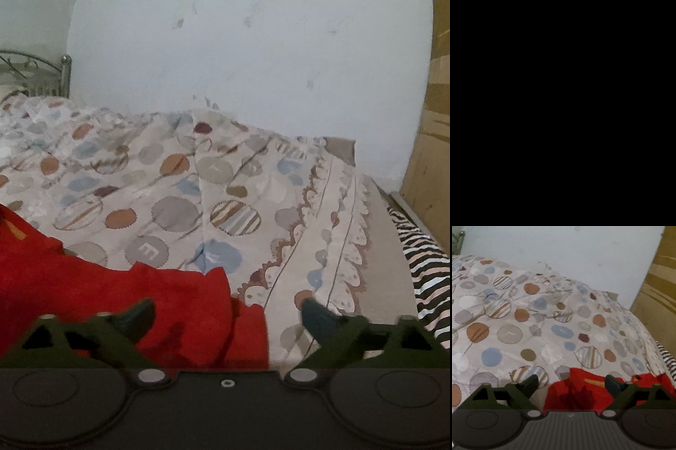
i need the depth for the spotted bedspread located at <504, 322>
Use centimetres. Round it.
I'd estimate 33 centimetres.
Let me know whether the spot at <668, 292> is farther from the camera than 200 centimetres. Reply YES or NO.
NO.
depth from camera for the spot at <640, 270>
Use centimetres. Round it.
Its depth is about 119 centimetres.
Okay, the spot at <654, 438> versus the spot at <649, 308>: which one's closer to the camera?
The nearer one is the spot at <654, 438>.
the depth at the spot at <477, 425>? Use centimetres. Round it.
It's about 4 centimetres away.
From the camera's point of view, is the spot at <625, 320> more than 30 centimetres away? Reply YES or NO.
YES.
